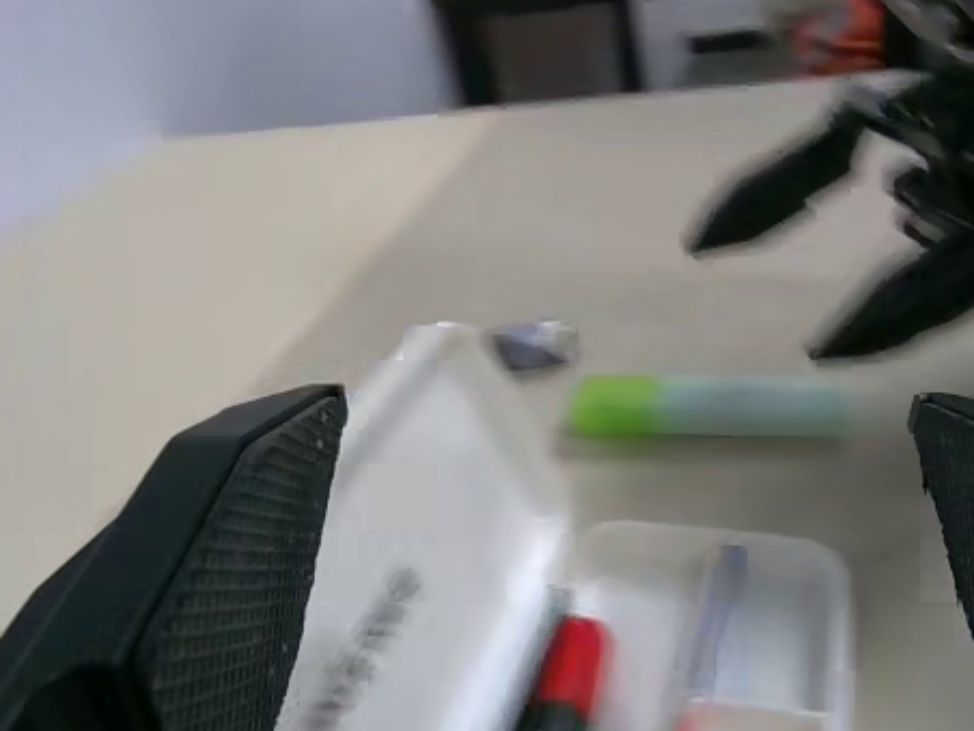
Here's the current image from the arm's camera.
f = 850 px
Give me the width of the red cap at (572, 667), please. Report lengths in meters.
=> 0.016 meters
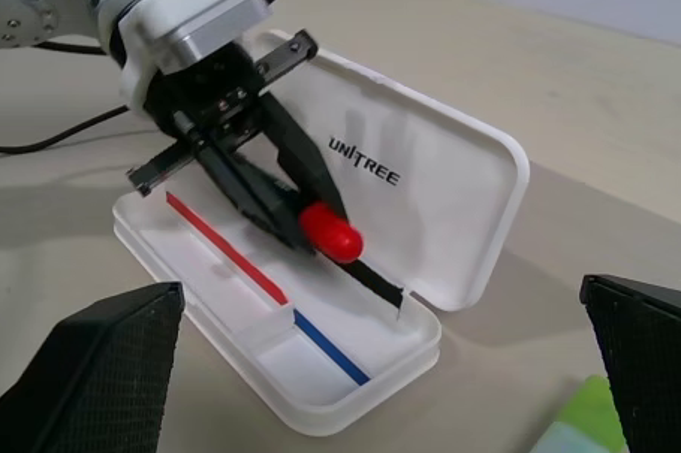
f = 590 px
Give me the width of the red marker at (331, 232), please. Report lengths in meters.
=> 0.018 meters
